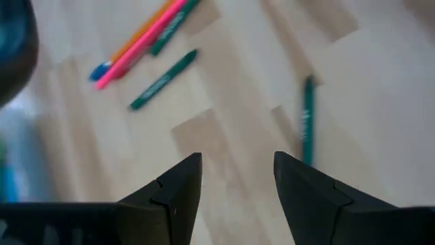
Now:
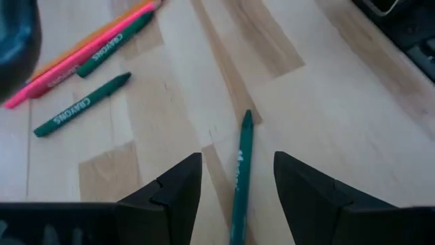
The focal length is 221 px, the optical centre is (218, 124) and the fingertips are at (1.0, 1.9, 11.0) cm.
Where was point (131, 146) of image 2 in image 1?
[211, 113]
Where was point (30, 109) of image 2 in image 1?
[117, 89]
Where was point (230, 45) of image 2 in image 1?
[286, 13]
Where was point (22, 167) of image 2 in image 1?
[126, 136]
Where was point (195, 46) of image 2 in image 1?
[252, 17]
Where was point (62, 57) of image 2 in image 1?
[134, 39]
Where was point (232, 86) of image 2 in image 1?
[291, 54]
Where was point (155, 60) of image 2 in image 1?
[216, 34]
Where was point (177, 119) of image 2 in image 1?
[245, 87]
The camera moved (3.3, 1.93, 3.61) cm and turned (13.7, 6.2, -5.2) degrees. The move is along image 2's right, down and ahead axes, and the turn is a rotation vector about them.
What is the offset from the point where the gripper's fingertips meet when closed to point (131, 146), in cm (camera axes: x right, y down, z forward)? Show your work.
In image 1: (211, 113)
Lens distortion: small
Without the rotation = (211, 113) rotated by (-13.7, -6.2, 5.2) degrees = (185, 165)
Parallax in x = 185 - 131 = 54 px
Pixels from centre = 185 - 218 = -33 px
Depth = (focal length × move right - pixels from centre × move ahead) / parallax = (221 × 3.3 - (-33) × 3.61) / 54 = (729.3 - (-119.13)) / 54 = 848.43 / 54 = 15.7 cm
Right of the camera = (x - centre x) × depth / focal length = (131 - 218) × 15.7 / 221 = -6.2 cm
Down from the camera = (y - centre y) × depth / focal length = (146 - 124) × 15.7 / 221 = 1.6 cm
From the fingertips = (right, down, depth) - fingertips = (-6.2, 1.6, 15.7) - (1.0, 1.9, 11.0) = (-7.2, -0.3, 4.7) cm
Between the fingers? no
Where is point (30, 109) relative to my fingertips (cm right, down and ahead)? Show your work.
In image 1: (117, 89)
Lens distortion: small
Without the rotation = (117, 89) rotated by (-13.7, -6.2, 5.2) degrees = (90, 131)
Parallax in x = 90 - 30 = 60 px
Pixels from centre = 90 - 218 = -128 px
Depth = (focal length × move right - pixels from centre × move ahead) / parallax = (221 × 3.3 - (-128) × 3.61) / 60 = (729.3 - (-462.08)) / 60 = 1191.38 / 60 = 19.9 cm
Right of the camera ≈ -17.2 cm
Down from the camera ≈ -1.4 cm
From the fingertips = (right, down, depth) - fingertips = (-17.2, -1.4, 19.9) - (1.0, 1.9, 11.0) = (-18.2, -3.3, 8.9) cm
Between the fingers? no
